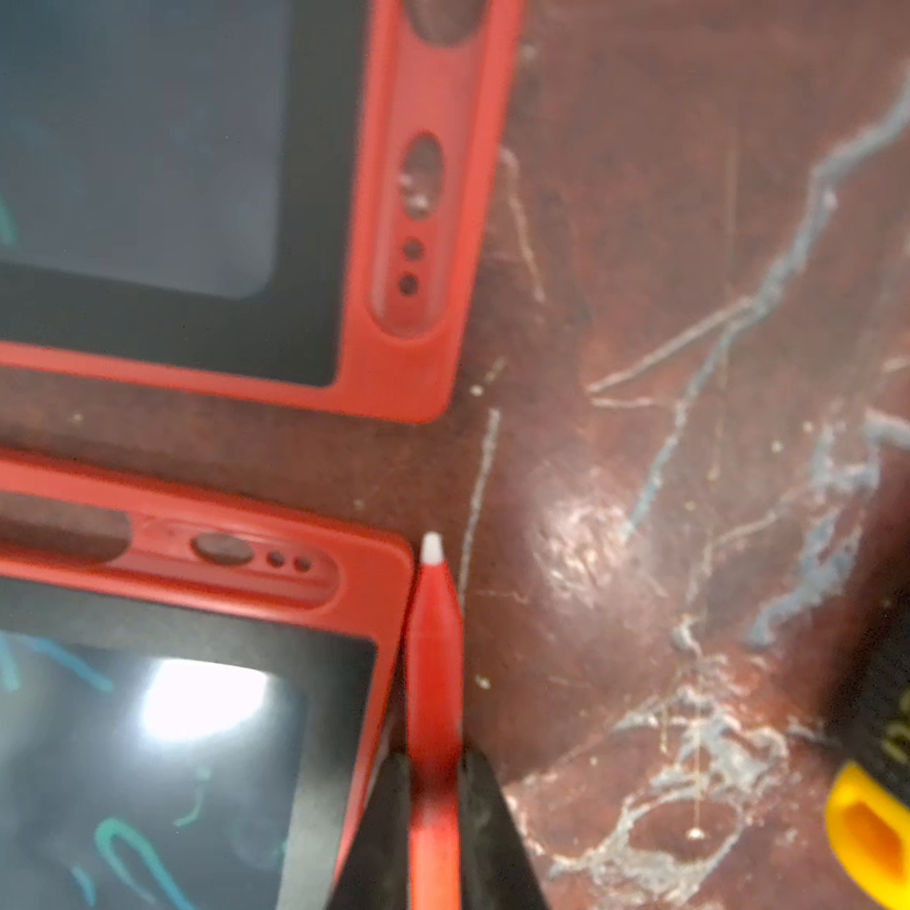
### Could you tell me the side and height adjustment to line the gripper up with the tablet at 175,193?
Left 1.2 inches and up 3.4 inches.

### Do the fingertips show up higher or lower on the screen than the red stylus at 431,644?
Lower.

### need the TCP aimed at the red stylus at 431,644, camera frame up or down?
Up.

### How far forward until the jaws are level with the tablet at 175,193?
Approx. 0.3 inches.

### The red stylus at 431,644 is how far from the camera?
Approx. 3.3 inches.

